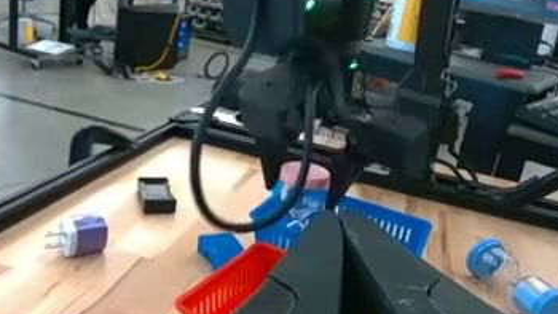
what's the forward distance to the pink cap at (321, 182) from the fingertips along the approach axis About 0.326 meters
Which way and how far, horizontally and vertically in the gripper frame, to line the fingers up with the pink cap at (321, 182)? Right 0.015 meters, then down 0.138 meters
